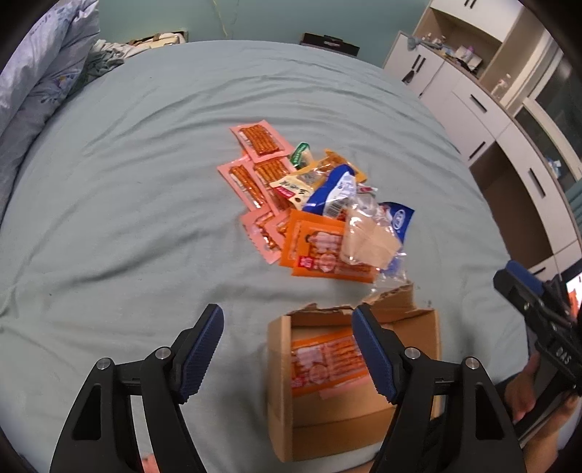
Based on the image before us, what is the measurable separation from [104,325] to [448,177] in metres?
0.67

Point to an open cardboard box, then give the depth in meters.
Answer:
[284, 400], 0.132 meters

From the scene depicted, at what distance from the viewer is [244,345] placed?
20.5 centimetres

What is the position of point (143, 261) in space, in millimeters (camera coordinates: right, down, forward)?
(-162, 16, 213)

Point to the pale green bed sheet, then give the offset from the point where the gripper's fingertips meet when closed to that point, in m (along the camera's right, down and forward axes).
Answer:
[127,218], offset (-0.200, -0.070, 0.096)

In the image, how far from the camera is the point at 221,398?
17.6cm

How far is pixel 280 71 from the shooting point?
1.526ft

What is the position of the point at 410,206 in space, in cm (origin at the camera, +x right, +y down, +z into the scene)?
(20.7, -6.9, 33.8)

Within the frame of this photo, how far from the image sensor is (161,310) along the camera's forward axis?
0.20 meters

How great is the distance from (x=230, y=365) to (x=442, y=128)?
86.1 cm

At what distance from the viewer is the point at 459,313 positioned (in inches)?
10.69

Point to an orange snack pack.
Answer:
(324, 364)

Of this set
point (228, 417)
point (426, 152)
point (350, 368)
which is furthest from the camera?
point (426, 152)

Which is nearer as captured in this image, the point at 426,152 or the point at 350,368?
the point at 350,368

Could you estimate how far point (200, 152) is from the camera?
293 millimetres

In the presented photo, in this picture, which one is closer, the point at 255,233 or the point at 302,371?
the point at 302,371

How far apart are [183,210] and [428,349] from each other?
0.33 m

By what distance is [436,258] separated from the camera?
30.4cm

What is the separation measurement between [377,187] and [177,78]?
1.714 feet

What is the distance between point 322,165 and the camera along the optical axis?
0.29 metres
